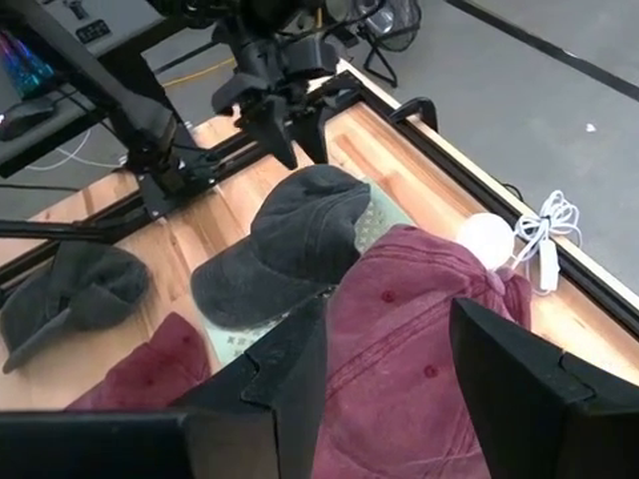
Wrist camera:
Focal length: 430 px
Query: Which is it for the grey hat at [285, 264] to reach the maroon cap at [397, 427]: farther from the camera, or closer to it? Return JSON.
Result: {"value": "closer"}
Query: Please say whether the grey hat appears left or right of the maroon cap at [397, 427] in the photo. Return JSON.
Result: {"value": "left"}
Query: In screen terms, is the maroon cap at [397, 427] up or down from the grey hat? Return JSON.
Result: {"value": "down"}
